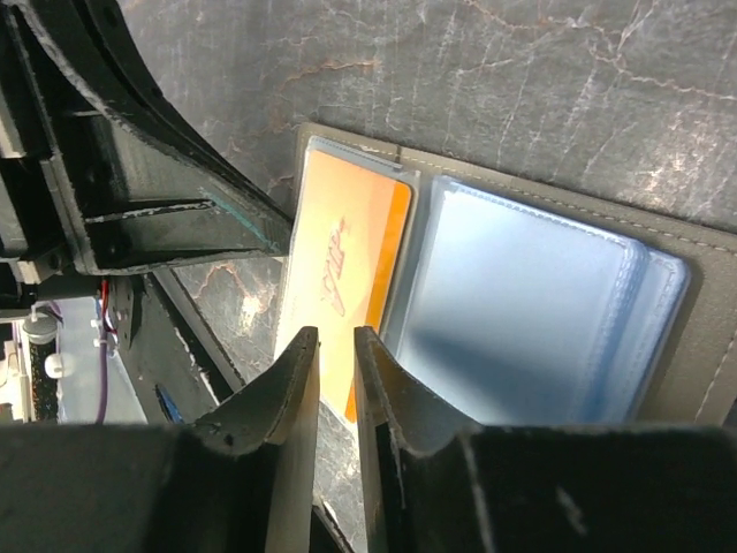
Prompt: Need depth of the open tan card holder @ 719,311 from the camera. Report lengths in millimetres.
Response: approx. 100 mm

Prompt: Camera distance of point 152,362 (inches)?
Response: approx. 14.9 in

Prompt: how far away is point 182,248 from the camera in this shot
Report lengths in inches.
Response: approx. 7.9 in

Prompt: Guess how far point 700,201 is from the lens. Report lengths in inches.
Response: approx. 4.0 in

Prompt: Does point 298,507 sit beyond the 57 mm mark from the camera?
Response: yes

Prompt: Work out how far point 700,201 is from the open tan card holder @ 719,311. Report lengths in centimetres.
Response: approx. 2.2 cm

